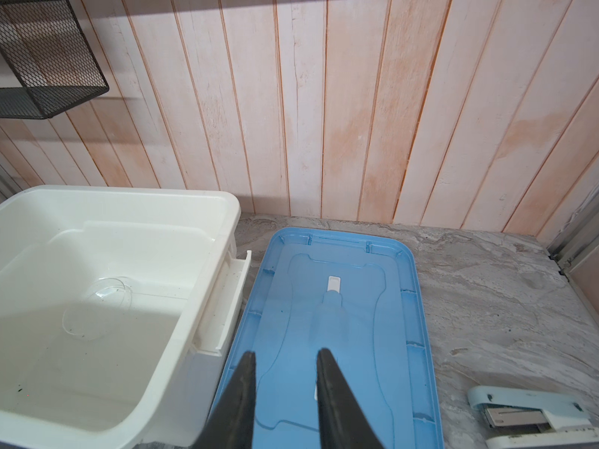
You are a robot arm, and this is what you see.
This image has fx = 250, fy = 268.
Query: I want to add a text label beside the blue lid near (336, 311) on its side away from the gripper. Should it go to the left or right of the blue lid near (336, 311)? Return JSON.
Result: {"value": "right"}
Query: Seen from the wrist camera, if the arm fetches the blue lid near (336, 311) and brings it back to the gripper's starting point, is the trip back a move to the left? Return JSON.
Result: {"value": "yes"}
